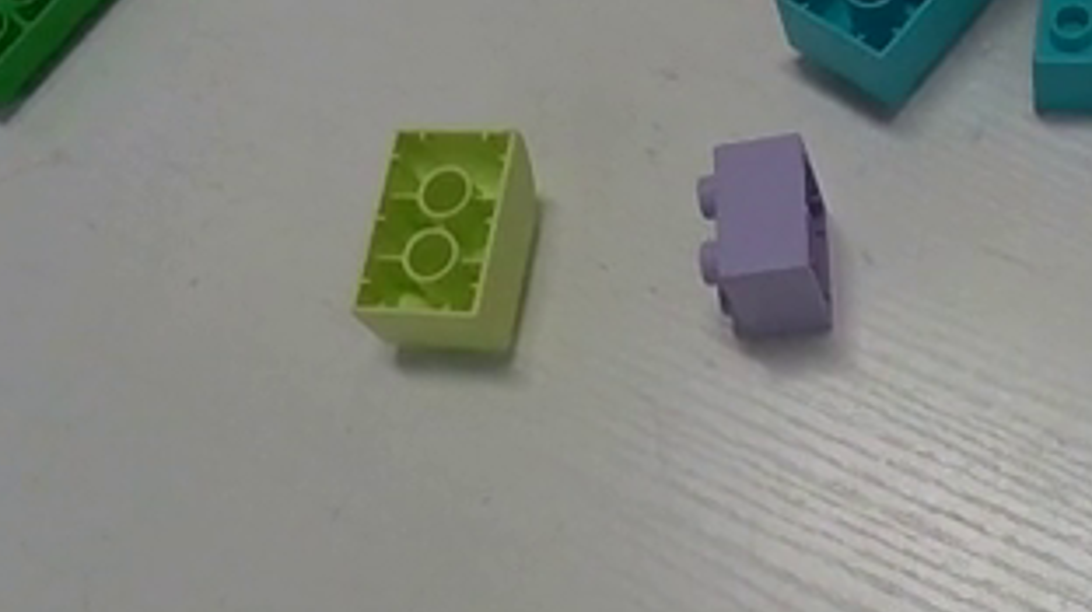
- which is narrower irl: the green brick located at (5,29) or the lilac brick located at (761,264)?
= lilac brick
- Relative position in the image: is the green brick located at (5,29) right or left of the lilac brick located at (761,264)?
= left
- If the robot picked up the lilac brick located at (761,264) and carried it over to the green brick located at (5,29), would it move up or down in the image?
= up
